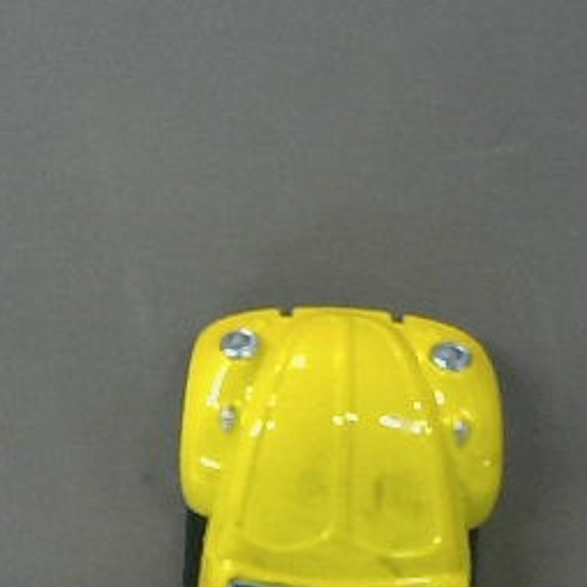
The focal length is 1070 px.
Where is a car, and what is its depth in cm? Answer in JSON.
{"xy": [340, 428], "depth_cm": 14.4}
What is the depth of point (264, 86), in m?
0.180
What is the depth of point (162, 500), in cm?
17.9
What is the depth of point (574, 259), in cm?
17.6
